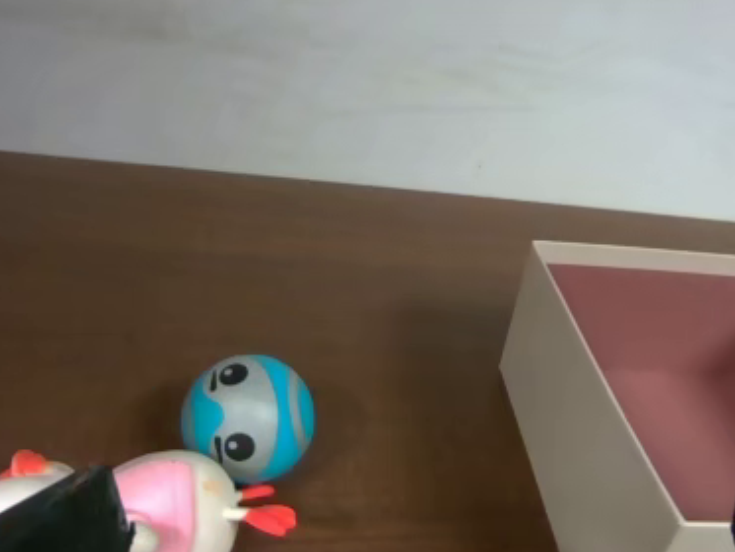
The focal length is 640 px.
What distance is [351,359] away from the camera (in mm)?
398

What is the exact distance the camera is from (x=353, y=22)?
552mm

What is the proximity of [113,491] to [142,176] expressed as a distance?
532 millimetres

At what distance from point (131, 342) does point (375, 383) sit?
146mm

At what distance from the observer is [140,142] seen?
0.608m

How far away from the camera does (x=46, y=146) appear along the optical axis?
60.8 cm

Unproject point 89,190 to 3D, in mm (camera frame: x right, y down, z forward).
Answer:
(-228, -71, 556)

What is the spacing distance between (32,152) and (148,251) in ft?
0.702

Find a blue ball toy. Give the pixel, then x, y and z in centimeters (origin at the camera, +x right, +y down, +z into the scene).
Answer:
(249, 413), at (-4.9, 5.8, 27.8)

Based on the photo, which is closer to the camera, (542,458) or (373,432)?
(542,458)

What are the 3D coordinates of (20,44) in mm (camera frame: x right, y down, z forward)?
(-287, -194, 563)

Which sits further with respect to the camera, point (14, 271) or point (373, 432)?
point (14, 271)

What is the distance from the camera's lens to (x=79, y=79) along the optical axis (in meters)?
0.578

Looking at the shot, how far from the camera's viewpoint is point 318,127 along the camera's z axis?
60.0 centimetres

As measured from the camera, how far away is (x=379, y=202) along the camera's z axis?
599 millimetres

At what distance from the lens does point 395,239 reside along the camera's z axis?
0.540 m

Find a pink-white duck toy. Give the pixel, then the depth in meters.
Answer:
(170, 519), 0.241 meters

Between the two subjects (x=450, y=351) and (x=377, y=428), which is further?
(x=450, y=351)

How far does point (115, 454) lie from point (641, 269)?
30.1 centimetres
